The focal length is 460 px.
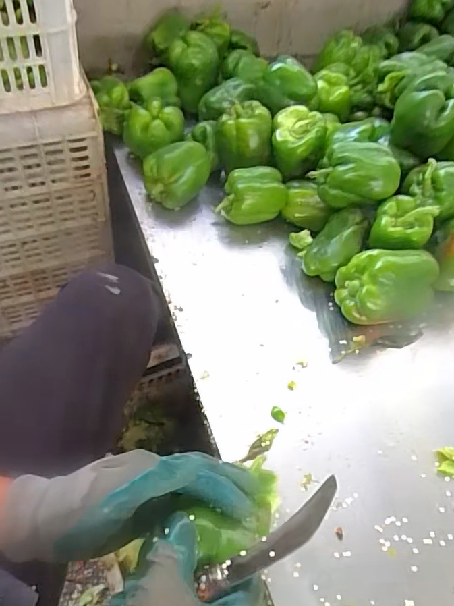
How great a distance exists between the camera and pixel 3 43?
0.600 metres

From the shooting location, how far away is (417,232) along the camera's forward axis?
654mm

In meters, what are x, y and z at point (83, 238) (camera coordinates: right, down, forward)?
(-0.270, -0.114, 0.860)

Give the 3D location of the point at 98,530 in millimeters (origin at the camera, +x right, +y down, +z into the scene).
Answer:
(-94, 167, 309)

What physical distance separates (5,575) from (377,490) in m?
0.395

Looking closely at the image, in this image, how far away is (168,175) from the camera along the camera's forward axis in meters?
0.705

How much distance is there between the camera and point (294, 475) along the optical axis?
0.496 metres

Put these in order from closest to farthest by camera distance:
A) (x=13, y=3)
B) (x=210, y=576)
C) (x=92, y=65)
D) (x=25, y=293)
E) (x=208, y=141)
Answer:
(x=210, y=576), (x=13, y=3), (x=208, y=141), (x=25, y=293), (x=92, y=65)

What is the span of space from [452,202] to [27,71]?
0.594m

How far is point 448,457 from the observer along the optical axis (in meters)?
0.531

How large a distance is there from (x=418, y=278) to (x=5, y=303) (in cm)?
74.0

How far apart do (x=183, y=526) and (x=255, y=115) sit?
0.622 meters

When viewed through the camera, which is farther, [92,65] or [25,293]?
[92,65]

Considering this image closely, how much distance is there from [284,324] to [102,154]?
414 mm

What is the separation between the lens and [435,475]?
518 mm

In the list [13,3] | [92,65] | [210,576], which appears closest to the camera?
[210,576]

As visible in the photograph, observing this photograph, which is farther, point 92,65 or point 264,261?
point 92,65

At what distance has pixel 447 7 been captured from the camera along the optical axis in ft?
3.714

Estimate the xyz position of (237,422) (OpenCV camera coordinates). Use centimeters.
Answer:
(1.1, 14.4, 53.0)

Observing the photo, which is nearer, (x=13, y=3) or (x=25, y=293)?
(x=13, y=3)

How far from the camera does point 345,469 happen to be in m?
0.511

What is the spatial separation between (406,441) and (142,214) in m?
0.505

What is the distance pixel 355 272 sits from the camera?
633 mm
